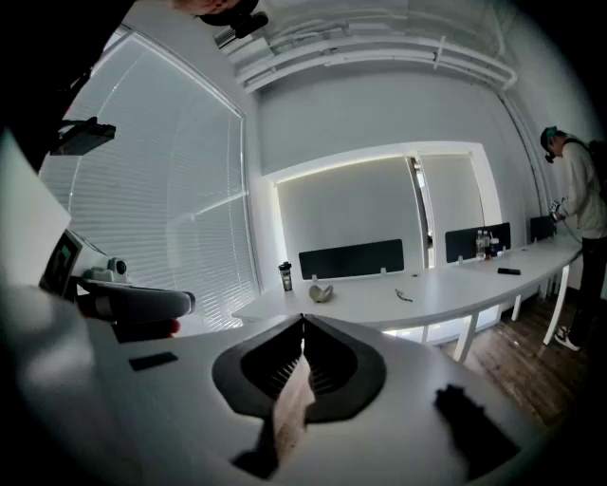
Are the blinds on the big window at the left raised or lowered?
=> Lowered
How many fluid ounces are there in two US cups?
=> Two US cups hold 16 US fluid ounces.
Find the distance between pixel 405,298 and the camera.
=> About 58.7 centimetres.
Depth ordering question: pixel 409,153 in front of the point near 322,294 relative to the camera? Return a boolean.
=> False
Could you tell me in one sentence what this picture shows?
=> A fisheye view of a pale room with white tables, covered windows, pipes near the ceiling and a person standing on the right, with a black gripper holding a thin, light-coloured piece of material in the foreground.
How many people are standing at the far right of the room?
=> There is one person standing there.
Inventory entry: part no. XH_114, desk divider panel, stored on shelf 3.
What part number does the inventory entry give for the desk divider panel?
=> The part number given is XH_114.
